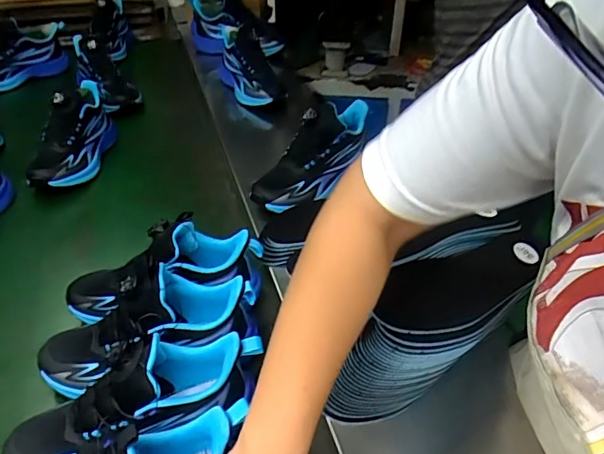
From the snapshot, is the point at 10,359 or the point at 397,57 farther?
the point at 397,57

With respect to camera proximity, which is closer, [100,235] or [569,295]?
[569,295]

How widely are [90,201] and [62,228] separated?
63 millimetres

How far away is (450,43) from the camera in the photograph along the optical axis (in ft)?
2.90

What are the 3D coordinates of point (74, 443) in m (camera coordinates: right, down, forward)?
(-0.213, 0.202, 0.456)

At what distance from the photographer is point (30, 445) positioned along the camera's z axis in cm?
45.6

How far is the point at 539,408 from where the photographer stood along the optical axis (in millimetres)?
471

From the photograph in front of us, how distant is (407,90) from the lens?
1491 millimetres

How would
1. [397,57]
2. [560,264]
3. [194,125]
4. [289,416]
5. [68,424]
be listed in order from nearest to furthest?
[560,264] → [289,416] → [68,424] → [194,125] → [397,57]

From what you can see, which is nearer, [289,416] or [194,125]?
[289,416]

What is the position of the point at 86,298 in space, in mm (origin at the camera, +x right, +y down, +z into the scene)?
(-267, 88, 605)

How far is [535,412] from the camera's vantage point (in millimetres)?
477

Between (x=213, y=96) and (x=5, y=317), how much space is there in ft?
2.81

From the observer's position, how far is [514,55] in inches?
9.69

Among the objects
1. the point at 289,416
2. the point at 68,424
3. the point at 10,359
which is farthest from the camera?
the point at 10,359

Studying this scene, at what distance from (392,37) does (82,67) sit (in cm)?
99.3

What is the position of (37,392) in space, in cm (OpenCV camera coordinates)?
(-29.9, 18.7, 55.2)

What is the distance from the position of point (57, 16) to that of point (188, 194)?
0.96 m

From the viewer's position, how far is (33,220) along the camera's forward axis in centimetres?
79.6

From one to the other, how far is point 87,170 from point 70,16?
2.678 feet

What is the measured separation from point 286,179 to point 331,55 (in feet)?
2.83

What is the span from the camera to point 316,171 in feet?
2.49

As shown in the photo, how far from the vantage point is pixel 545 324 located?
27.5 centimetres
